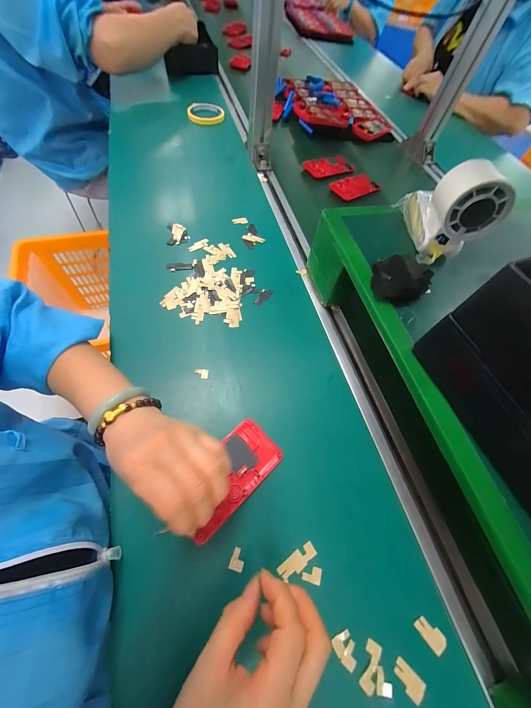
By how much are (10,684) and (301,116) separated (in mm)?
974

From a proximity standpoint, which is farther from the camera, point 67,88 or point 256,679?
point 67,88

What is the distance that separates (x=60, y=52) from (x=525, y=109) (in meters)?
1.233

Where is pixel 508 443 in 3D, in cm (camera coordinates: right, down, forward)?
(20.9, 7.7, 22.4)

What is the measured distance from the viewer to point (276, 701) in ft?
0.468

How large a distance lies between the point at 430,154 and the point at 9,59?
41.49 inches

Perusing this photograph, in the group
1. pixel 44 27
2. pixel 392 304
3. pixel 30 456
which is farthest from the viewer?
pixel 44 27

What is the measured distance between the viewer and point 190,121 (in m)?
0.640

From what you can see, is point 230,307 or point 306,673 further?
point 230,307

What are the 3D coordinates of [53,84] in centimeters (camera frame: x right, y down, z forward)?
(-54.7, -69.3, 67.0)

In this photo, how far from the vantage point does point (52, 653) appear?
0.168 meters

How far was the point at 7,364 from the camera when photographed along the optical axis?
25.8 centimetres

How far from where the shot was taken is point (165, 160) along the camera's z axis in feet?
2.312

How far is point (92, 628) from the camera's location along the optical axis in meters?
0.190

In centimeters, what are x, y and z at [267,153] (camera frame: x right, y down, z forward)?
(0.4, -43.3, 56.1)

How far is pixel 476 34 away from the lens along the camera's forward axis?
50.4cm

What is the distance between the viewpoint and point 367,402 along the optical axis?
0.348 metres

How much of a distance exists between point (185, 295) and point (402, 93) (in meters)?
1.136

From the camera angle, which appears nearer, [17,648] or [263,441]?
[17,648]

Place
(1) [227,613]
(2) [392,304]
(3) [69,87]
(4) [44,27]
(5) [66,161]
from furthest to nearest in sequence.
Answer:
(5) [66,161]
(3) [69,87]
(4) [44,27]
(2) [392,304]
(1) [227,613]

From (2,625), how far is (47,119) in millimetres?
1067

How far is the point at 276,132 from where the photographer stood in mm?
692

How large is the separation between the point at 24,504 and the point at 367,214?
48.3 centimetres
